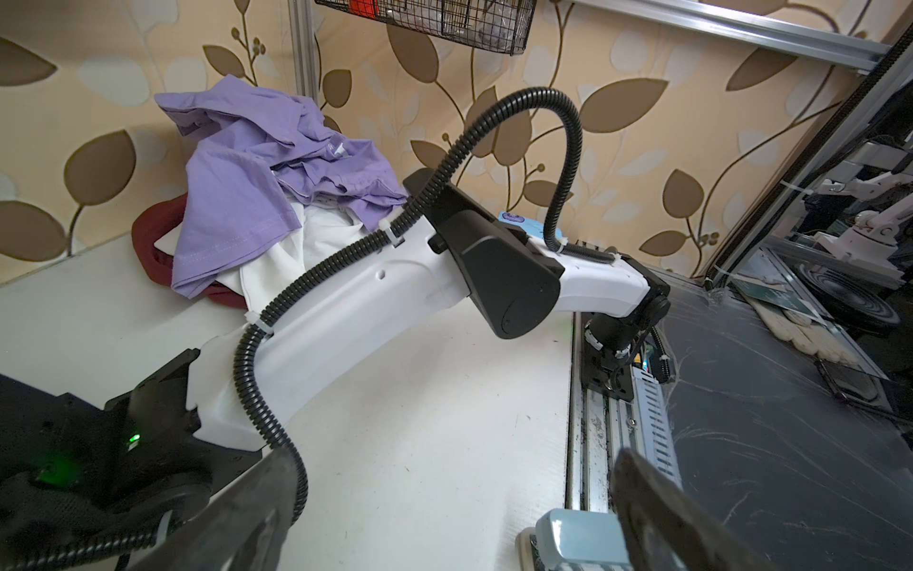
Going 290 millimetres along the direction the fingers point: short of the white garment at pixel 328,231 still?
yep
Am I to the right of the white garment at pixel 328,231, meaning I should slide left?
yep
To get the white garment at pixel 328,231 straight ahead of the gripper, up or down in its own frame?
down
